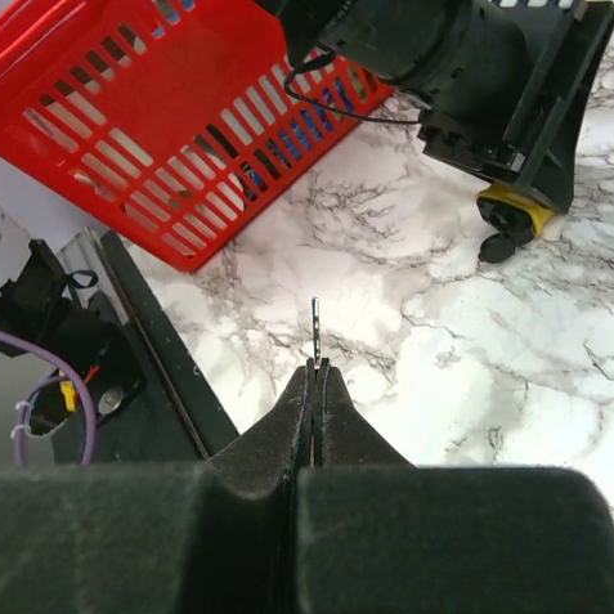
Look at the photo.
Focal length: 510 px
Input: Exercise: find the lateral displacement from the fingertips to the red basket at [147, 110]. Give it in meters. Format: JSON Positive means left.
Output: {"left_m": 0.147}
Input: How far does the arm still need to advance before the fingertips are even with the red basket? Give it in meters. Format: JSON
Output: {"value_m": 0.303}
